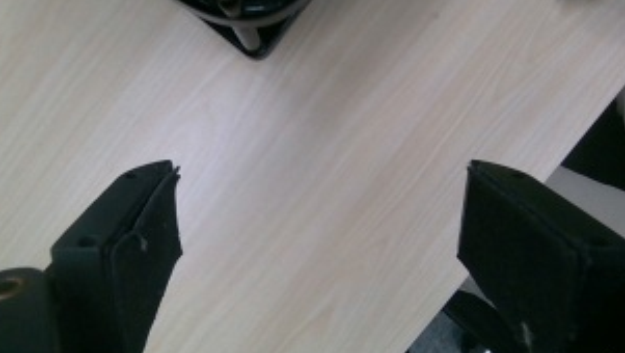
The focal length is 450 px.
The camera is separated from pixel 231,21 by 26.0 centimetres.
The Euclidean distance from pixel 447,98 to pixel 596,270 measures 31.5 centimetres.
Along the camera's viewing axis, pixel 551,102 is 36.8 centimetres out.
